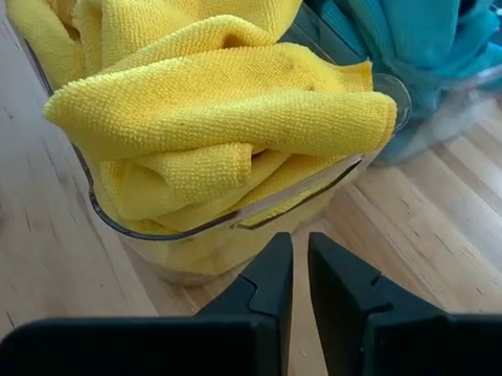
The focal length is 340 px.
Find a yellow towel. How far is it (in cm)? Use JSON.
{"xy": [206, 114], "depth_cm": 13.6}
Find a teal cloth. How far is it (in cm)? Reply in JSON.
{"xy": [423, 38], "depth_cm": 21.0}
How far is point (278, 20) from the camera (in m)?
0.188
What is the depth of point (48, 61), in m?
0.192
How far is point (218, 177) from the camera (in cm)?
13.4
